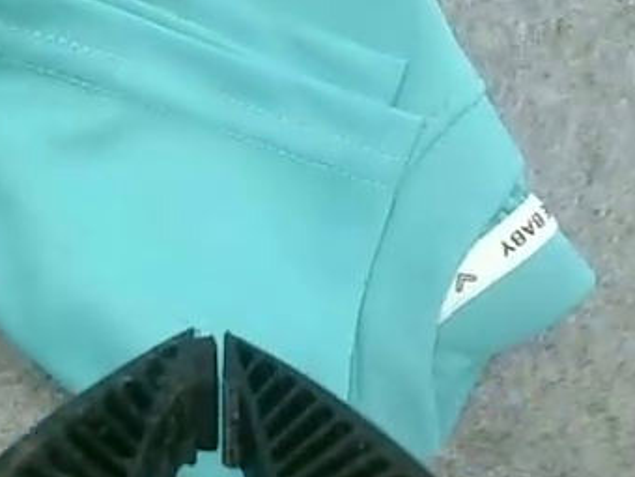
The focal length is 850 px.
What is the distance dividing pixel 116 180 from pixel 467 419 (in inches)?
4.33

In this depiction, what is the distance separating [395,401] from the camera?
0.197m

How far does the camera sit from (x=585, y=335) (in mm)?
231

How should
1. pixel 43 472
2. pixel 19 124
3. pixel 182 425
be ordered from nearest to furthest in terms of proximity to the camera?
pixel 43 472
pixel 182 425
pixel 19 124

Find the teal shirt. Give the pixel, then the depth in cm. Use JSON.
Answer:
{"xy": [146, 86], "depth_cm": 18.1}

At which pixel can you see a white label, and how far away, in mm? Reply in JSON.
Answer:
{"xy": [499, 255], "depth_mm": 194}

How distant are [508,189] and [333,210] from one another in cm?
3.9

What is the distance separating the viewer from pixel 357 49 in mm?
192

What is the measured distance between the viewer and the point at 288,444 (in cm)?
10.7

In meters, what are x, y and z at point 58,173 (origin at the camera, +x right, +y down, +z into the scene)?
(-0.054, -0.014, 0.176)

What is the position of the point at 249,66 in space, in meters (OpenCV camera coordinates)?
(-0.015, -0.038, 0.186)

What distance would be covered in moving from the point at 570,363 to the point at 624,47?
0.273 feet

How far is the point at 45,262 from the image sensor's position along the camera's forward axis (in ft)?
0.571

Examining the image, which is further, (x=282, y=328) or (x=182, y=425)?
(x=282, y=328)

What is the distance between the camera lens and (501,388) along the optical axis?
8.86 inches

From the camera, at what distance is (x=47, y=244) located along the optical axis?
17.4cm

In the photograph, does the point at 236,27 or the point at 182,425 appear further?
the point at 236,27

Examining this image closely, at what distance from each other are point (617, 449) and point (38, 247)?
0.164 metres

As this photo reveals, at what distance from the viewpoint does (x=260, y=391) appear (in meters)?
0.117
